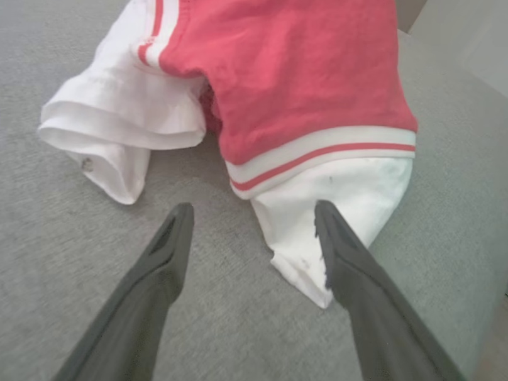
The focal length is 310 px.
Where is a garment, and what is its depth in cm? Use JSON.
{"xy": [261, 19], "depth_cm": 14.1}
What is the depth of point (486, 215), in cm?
27.1
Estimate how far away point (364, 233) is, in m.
0.15
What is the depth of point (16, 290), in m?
0.12
